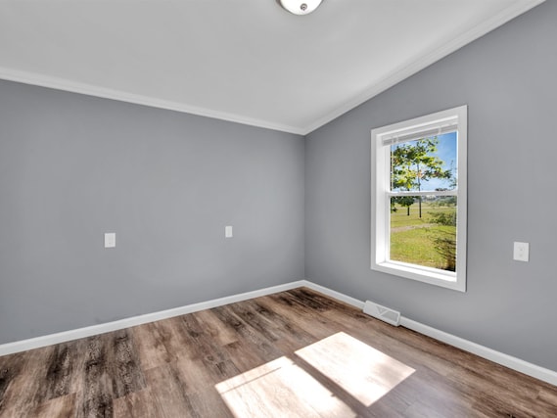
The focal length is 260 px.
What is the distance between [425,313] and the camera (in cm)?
240

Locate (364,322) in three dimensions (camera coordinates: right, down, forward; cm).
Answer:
(89, 117, 263)

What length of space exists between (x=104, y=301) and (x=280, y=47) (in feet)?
9.10

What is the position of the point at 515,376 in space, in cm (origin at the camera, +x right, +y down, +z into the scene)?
(168, 118, 179)

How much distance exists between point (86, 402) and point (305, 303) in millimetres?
2179

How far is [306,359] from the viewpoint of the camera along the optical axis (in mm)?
2031

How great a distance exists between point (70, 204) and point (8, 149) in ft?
1.95

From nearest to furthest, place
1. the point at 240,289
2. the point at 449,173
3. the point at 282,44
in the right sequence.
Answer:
1. the point at 282,44
2. the point at 449,173
3. the point at 240,289

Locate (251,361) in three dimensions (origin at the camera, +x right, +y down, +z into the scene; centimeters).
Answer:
(-21, 120, 201)

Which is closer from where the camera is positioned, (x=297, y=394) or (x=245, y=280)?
(x=297, y=394)

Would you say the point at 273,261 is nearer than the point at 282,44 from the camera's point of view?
No

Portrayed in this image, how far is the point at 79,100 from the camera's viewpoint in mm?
2351

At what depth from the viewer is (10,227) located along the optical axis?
6.91 ft

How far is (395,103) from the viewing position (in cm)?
262

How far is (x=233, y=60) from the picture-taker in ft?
7.06

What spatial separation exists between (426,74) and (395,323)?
241cm

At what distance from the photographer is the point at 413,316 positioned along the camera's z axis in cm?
248

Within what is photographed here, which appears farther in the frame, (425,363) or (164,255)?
(164,255)

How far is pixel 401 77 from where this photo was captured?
253 cm

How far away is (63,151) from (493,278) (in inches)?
148

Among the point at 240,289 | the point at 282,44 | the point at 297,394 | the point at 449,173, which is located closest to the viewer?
the point at 297,394

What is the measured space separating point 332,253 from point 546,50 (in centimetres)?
260

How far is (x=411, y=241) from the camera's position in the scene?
106 inches
